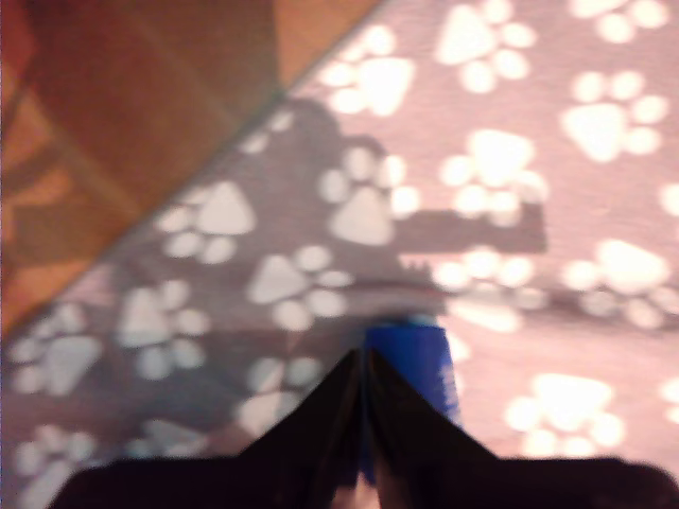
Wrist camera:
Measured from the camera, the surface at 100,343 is 16.3 cm away.
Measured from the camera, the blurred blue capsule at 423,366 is 13.2 cm away.
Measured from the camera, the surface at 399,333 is 13.6 cm away.
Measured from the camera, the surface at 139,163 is 17.5 cm away.
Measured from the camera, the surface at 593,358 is 15.1 cm away.
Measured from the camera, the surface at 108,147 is 17.6 cm away.
